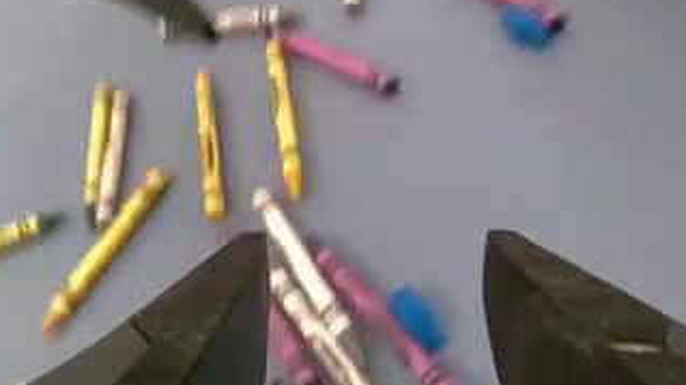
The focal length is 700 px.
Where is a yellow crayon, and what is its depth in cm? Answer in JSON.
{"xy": [153, 186], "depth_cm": 34.1}
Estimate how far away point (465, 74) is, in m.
0.31
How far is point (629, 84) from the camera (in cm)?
28.0
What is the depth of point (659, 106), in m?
0.27
